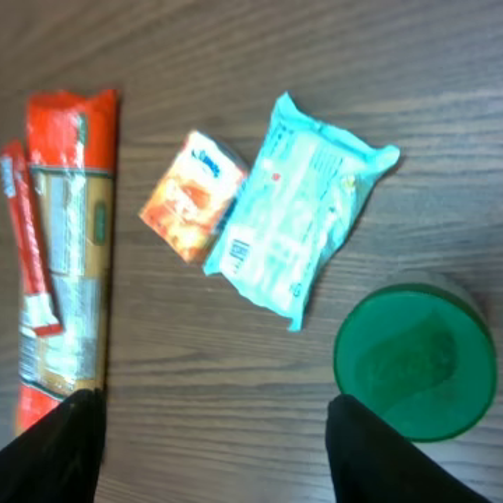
To narrow the gripper's gap from the teal packet @ column 317, row 172, is a move to the left or to the right needed?
A. right
B. left
A

left or right: which way does the teal packet @ column 317, row 172 go to reach the small orange packet @ column 193, row 196?
A. left
B. right
A

Would the fingertips go beyond being level with the teal packet @ column 317, row 172 if the gripper moved 50 centimetres the way it points?
A. No
B. Yes
B

In the direction the gripper is pointing, would moving 30 centimetres take the fingertips beyond the small orange packet @ column 193, row 196?
A. No
B. Yes
B

